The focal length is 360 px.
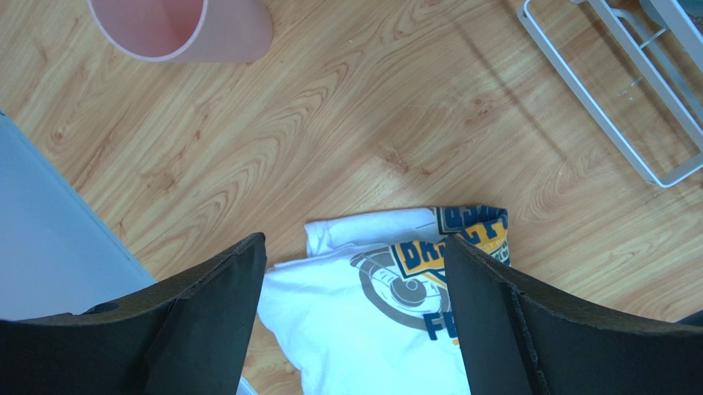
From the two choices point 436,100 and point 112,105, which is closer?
point 436,100

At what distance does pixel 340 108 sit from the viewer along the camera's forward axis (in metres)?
0.34

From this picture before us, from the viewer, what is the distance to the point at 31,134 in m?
0.42

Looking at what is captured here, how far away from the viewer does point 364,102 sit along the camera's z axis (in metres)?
0.34

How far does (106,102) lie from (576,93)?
17.84 inches

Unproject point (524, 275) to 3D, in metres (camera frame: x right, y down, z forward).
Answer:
(0.047, 0.021, 0.099)

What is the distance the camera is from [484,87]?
31.5cm

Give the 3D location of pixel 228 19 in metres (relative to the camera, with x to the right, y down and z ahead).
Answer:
(-0.089, -0.126, 0.246)

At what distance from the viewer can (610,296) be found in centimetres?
33.9

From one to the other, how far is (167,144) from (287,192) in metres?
0.15

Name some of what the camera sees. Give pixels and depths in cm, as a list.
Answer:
- pink cup [177, 28]: 29.7 cm

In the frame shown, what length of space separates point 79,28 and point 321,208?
319 millimetres

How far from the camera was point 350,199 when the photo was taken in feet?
1.19

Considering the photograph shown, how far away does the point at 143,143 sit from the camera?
15.50 inches

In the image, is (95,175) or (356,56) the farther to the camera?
(95,175)

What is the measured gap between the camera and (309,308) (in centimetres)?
36.6

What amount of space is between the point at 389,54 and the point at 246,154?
0.17 m

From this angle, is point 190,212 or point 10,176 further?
point 10,176
